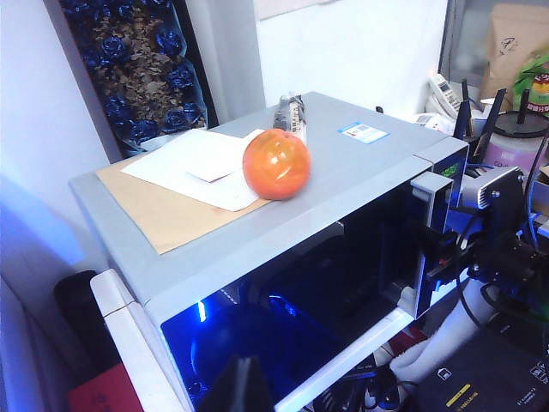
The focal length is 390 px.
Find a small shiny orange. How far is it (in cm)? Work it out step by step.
Position in the image: (277, 158)
Opposite edges: (252, 140), (300, 189)
Size in pixels = √((300 - 252)² + (189 - 140)²) = 69 px
Actual size ≈ 7.5 cm
Distance from the camera = focal length · actual size / size in pixels = 390 · 7.5 / 69 = 42.4 cm
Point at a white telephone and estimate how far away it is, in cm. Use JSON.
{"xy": [443, 102], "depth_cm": 110.5}
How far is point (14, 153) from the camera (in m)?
0.77
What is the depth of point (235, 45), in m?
0.83
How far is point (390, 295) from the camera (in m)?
0.62
